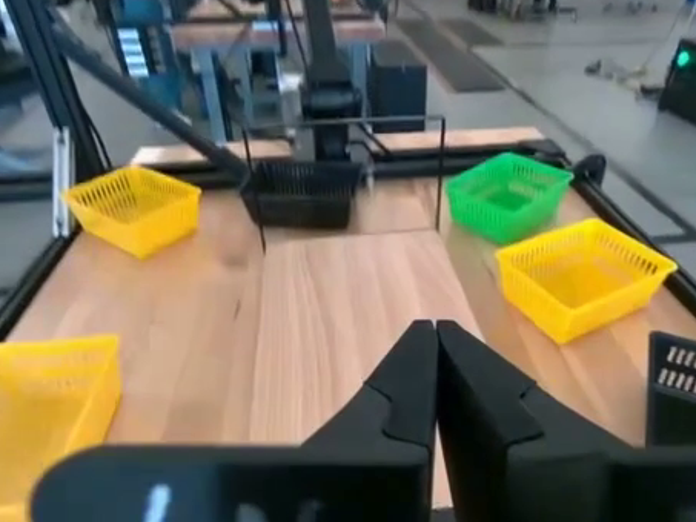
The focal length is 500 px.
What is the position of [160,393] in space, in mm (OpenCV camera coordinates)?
(-169, 121, 465)

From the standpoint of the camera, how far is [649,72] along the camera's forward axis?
13.625 feet

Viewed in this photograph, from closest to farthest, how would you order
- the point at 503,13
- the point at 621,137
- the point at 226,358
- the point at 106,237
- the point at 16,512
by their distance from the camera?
the point at 16,512
the point at 226,358
the point at 106,237
the point at 621,137
the point at 503,13

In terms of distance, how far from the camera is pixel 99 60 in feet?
2.278

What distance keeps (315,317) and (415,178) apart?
40.0 cm

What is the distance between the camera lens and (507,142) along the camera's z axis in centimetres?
87.2

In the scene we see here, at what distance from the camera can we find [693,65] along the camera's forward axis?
3.230 meters

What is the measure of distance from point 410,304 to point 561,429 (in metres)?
0.419

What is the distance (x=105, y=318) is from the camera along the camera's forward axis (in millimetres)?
554

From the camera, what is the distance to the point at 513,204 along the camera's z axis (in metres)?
0.712

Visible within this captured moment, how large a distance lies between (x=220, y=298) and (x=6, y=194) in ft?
1.512

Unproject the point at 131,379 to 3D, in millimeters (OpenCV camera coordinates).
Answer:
(-201, 111, 481)

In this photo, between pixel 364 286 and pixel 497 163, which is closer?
pixel 364 286

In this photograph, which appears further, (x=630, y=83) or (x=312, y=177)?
(x=630, y=83)

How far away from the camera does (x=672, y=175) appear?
267.5cm

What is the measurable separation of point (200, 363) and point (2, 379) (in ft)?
0.527

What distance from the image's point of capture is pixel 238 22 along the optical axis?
6.395 ft

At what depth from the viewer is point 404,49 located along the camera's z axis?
109.52 inches

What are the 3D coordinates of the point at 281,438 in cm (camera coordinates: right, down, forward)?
(-4.7, 12.9, 36.7)

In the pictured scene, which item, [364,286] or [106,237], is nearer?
[364,286]

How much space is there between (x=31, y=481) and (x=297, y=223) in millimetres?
402

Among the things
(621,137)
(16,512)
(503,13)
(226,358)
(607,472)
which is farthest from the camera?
(503,13)

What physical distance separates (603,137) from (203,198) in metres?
3.110
